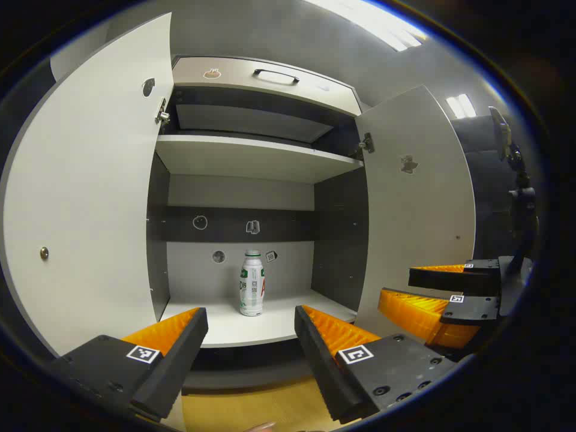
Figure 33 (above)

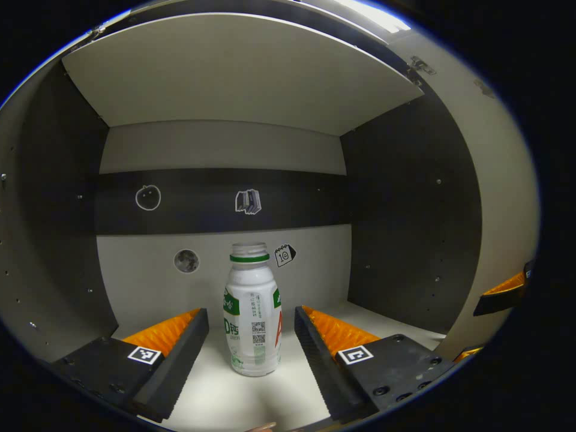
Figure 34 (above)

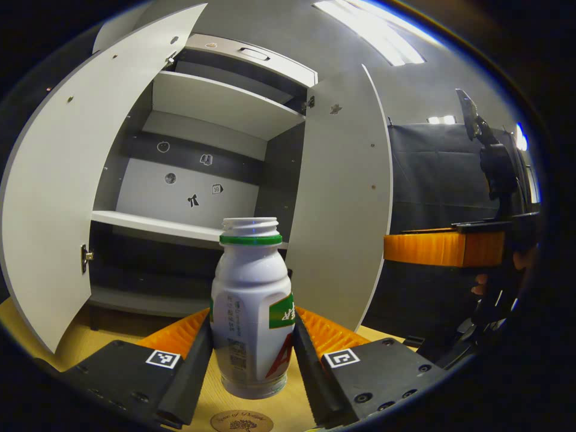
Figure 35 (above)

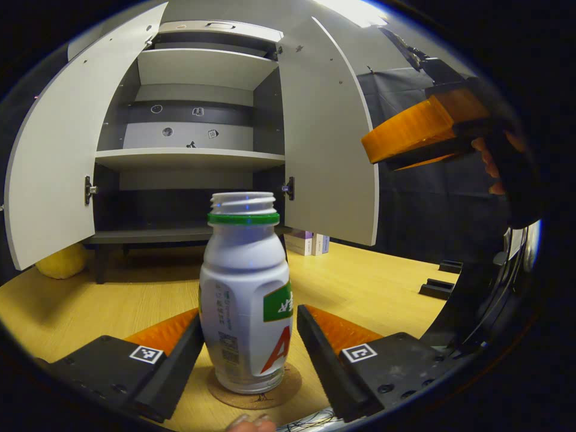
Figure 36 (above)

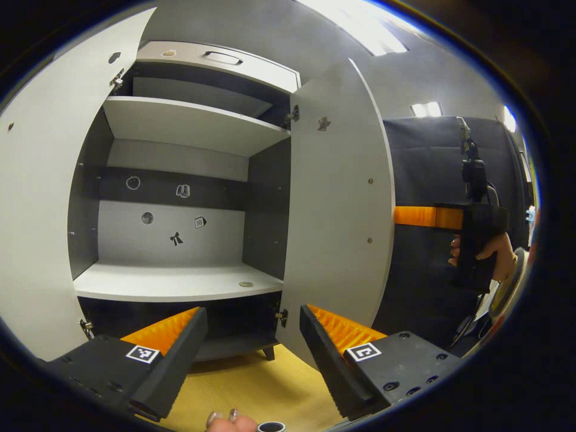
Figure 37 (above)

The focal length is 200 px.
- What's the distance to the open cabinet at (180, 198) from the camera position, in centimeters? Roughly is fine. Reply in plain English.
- The camera is 53 cm from the open cabinet at (180, 198).
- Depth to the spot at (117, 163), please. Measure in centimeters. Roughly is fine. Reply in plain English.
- Roughly 39 cm from the viewpoint.
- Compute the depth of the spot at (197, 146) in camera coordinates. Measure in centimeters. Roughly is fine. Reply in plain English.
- Estimated at 55 cm.
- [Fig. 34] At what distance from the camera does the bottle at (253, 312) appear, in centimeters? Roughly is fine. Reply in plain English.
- 16 cm.
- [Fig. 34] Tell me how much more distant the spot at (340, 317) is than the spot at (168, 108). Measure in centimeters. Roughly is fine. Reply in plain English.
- The spot at (340, 317) sits 12 cm further back.
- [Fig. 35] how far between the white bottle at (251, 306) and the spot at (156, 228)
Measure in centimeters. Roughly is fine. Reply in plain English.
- approx 33 cm
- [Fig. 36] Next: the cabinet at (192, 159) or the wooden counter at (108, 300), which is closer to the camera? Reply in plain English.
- The wooden counter is closer to the camera.
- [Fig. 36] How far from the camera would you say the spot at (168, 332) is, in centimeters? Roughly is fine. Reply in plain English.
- About 8 cm.
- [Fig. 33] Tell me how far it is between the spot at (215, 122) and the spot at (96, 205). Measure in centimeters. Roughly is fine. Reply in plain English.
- Roughly 48 cm in a straight line.
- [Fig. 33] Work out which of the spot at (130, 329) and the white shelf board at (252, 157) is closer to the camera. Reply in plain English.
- The spot at (130, 329) is nearer the lens.
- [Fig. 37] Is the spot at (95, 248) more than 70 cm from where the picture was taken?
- No
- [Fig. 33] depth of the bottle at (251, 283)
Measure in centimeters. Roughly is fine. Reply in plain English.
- The camera is 43 cm from the bottle at (251, 283).
